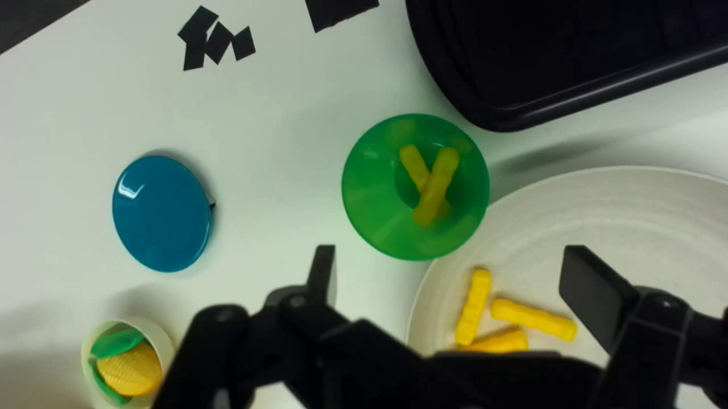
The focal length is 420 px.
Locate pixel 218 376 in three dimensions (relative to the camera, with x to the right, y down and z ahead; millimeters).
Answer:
(-31, 36, 87)

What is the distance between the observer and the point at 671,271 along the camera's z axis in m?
0.26

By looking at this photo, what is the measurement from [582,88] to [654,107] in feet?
0.17

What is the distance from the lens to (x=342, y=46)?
29.6 centimetres

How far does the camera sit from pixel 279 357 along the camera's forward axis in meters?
0.12

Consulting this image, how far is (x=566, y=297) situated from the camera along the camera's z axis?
15.5cm

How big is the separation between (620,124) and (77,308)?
18.67 inches

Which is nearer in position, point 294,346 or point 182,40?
point 294,346

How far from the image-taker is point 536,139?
0.27 metres

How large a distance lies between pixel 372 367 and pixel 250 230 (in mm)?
269

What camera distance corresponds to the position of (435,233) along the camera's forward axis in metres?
0.25

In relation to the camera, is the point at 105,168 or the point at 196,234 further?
the point at 105,168

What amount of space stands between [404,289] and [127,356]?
0.727ft

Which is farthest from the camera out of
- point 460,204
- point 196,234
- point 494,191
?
point 196,234

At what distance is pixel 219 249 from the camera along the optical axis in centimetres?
34.5

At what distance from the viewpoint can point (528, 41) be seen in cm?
26.2

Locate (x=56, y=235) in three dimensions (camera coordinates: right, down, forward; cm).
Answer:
(-28.8, 2.7, 38.8)
